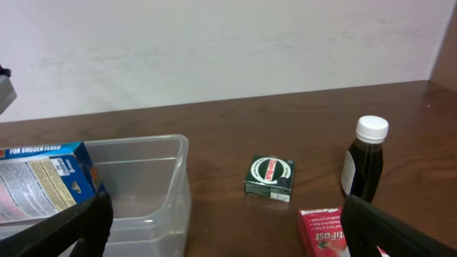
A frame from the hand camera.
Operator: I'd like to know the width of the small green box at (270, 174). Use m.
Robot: 0.060 m
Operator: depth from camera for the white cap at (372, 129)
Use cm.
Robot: 24.7 cm
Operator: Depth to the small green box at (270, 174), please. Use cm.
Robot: 32.1 cm
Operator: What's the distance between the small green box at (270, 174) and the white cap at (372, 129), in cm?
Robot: 13.7 cm
